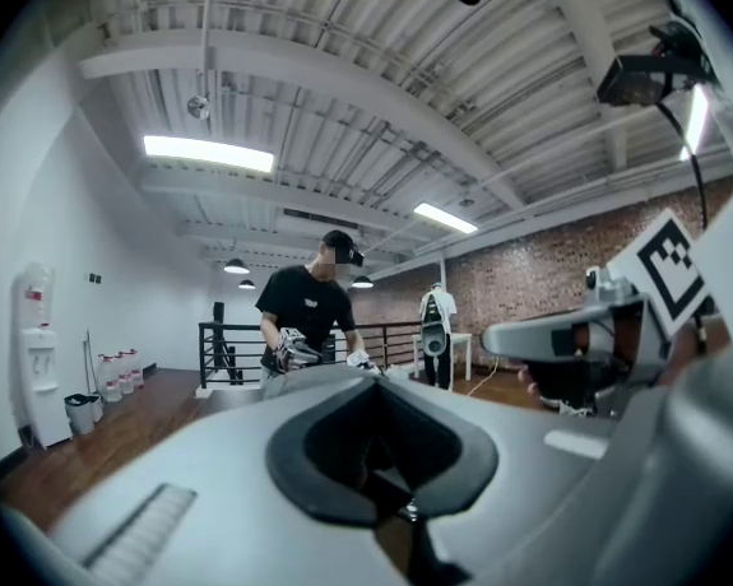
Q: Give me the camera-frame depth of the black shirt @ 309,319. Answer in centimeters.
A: About 97.6 cm
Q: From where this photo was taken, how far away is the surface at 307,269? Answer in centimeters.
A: About 101.6 cm
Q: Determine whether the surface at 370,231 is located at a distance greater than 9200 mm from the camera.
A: No
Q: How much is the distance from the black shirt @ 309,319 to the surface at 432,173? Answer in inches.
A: About 98.6 in
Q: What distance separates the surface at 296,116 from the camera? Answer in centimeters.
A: About 140.1 cm
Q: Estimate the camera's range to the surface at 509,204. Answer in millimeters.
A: About 2259 mm
